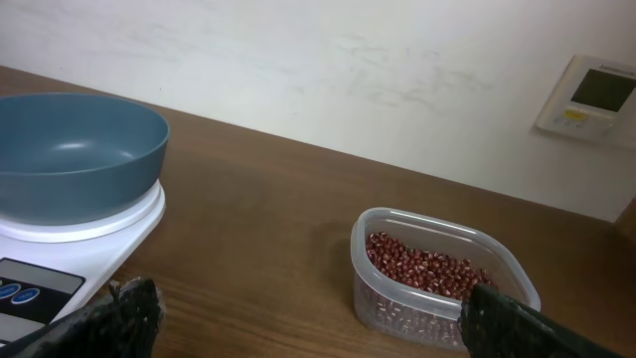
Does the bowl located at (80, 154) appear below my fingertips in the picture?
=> no
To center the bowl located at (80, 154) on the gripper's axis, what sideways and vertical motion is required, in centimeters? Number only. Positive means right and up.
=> [-25.7, -5.0]
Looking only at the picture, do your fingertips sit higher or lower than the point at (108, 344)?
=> higher
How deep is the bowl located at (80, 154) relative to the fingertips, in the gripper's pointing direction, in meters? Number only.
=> 0.254
